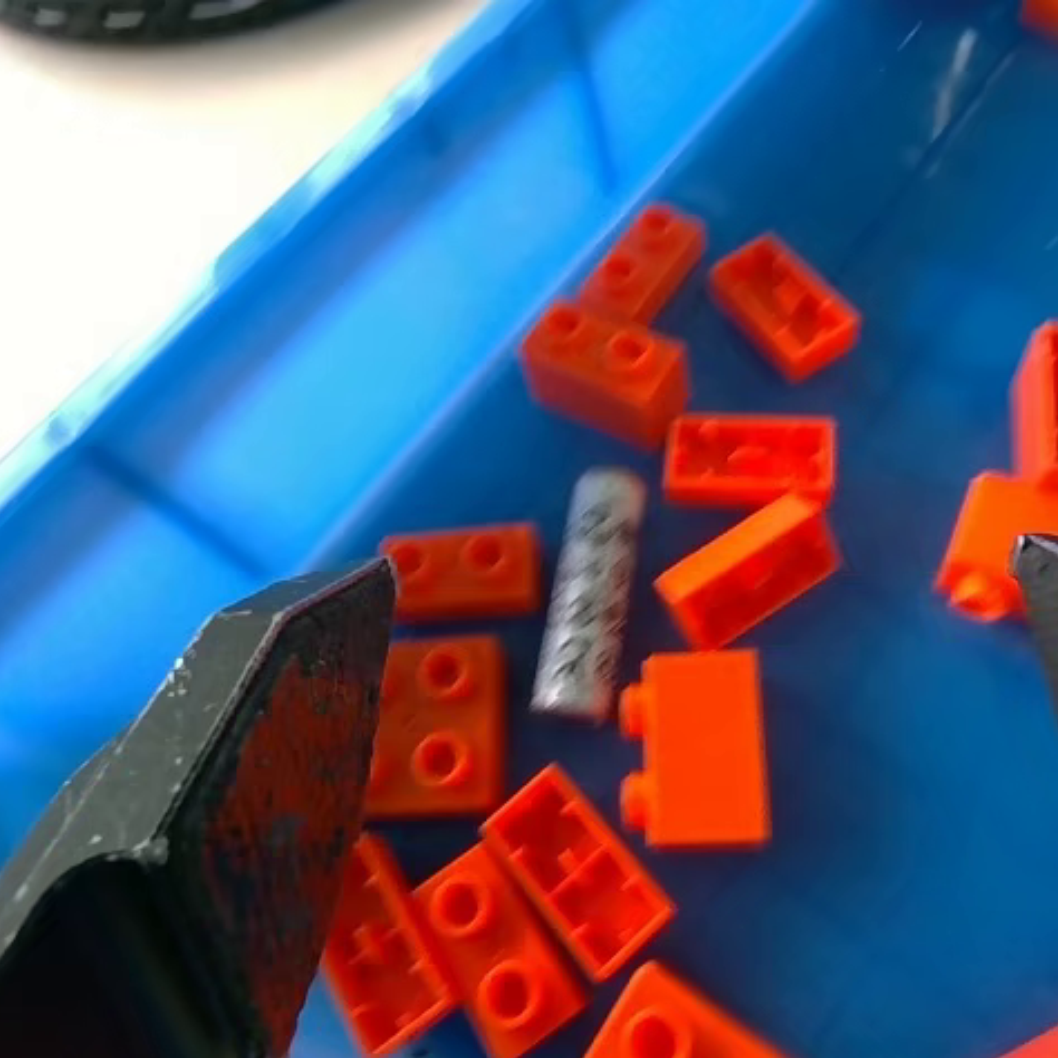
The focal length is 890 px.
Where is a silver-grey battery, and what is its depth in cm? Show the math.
Pixel: (581, 646)
Edges: (569, 718), (610, 469)
Apparent span = √((610 - 569)² + (718 - 469)²) = 252 px
True span ≈ 4.6 cm
Depth = focal length × true span / apparent span = 890 × 4.6 / 252 = 16.2 cm
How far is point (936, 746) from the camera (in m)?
0.144
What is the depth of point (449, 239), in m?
0.169
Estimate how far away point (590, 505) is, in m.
0.162
